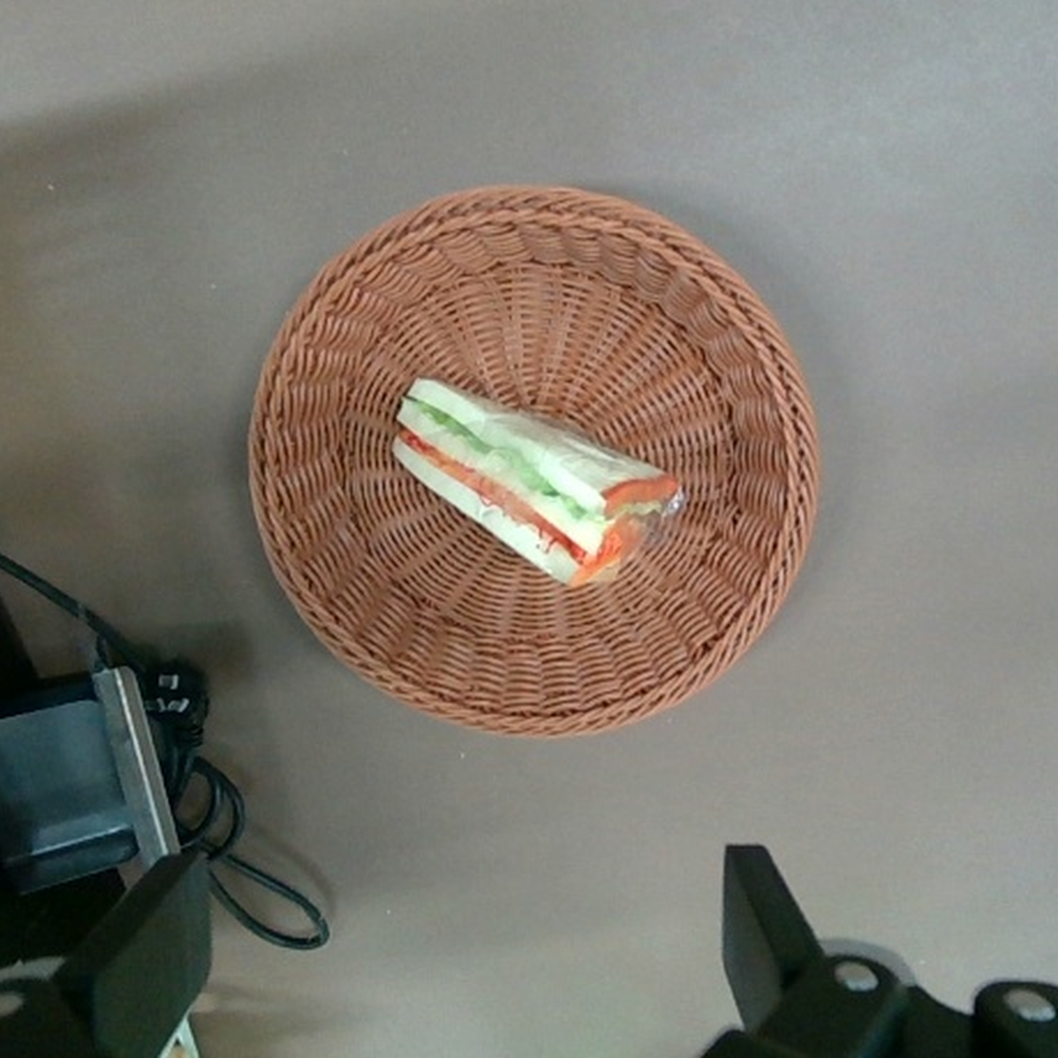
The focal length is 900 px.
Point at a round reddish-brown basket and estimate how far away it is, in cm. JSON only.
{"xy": [572, 307], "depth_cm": 47.2}
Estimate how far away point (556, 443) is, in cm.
42.4
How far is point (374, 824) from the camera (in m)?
0.59
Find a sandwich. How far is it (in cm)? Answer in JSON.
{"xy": [572, 503], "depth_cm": 39.9}
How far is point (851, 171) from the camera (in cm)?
46.4
